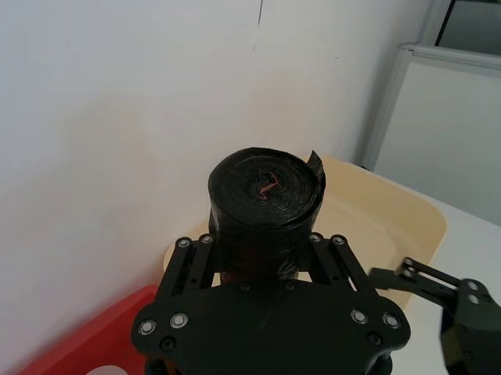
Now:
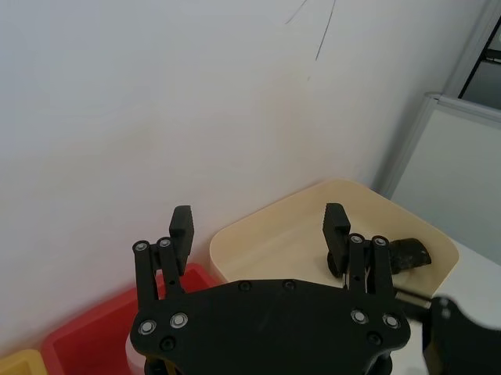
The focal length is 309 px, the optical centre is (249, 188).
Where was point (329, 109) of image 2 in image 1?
[286, 80]
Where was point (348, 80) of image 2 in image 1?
[305, 43]
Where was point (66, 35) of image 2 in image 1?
out of view
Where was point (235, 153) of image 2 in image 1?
[172, 152]
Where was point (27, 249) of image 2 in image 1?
out of view
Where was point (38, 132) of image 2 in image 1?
out of view
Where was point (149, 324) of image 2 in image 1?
on the gripper
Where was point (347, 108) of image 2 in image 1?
[309, 75]
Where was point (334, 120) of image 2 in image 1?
[296, 92]
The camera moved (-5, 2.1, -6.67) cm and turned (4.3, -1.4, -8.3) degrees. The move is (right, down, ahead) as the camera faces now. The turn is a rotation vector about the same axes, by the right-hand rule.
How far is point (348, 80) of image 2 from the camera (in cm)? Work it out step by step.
Same point in image 1: (305, 43)
Lens distortion: small
Corrected for the turn = (305, 43) rotated by (-4.3, 1.4, 8.3) degrees = (329, 79)
Disparity in x = 329 - 348 = -19 px
Pixels from centre = 329 - 249 = 80 px
Depth = (focal length * move right - pixels from centre * move ahead) / disparity = (309 * (-5) - 80 * (-6.67)) / (-19) = (-1545 - (-533.6)) / (-19) = -1011.4 / (-19) = 53.2 cm
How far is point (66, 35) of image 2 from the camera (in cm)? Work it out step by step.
Same point in image 1: out of view, so can't triangulate
Depth: about 20.3 cm
